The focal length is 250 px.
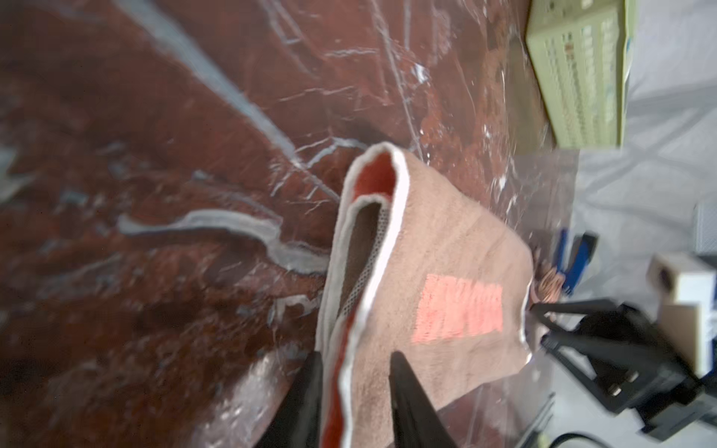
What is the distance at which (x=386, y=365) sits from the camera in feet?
0.393

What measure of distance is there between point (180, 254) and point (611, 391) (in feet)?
1.152

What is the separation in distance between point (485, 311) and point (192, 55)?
0.238 metres

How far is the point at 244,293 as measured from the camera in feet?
0.301

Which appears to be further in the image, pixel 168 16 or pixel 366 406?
pixel 366 406

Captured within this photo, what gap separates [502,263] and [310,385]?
8.44 inches

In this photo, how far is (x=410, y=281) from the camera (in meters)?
0.131

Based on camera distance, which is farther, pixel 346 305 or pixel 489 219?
pixel 489 219

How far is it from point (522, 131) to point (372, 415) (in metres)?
0.341

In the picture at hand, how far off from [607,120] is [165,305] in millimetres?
537

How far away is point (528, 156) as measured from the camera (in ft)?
1.111

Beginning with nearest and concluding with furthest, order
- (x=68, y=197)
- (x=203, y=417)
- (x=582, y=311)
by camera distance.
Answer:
(x=68, y=197), (x=203, y=417), (x=582, y=311)

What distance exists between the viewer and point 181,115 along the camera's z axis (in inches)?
2.97

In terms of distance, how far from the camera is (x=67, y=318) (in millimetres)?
62

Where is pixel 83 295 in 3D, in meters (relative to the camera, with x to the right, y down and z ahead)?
(-0.070, 0.017, 0.064)

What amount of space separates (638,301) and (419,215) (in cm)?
81.1

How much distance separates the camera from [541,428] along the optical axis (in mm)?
553

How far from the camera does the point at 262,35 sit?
0.295 ft

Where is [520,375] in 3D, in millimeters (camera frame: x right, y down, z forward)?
(255, 223, 392)

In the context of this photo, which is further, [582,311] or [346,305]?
[582,311]

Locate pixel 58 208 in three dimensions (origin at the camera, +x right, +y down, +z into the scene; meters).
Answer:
(-0.072, -0.003, 0.060)

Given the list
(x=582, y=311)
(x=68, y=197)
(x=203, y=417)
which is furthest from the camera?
(x=582, y=311)

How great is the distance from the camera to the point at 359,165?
11.7cm
